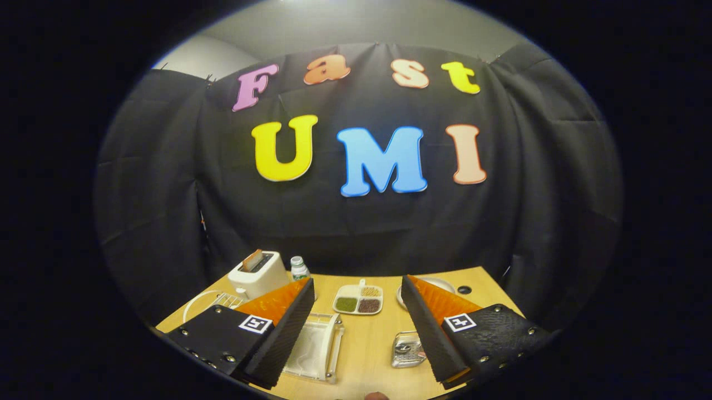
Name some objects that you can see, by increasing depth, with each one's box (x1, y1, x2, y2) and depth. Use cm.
wire rack: [209, 292, 246, 309], 41.5 cm
white toaster: [228, 251, 290, 300], 47.1 cm
white bottle: [290, 256, 317, 300], 47.9 cm
white divided tray: [333, 279, 383, 315], 56.5 cm
blue letter: [337, 127, 427, 197], 66.8 cm
orange letter: [446, 124, 487, 184], 66.9 cm
yellow letter: [251, 114, 318, 181], 68.1 cm

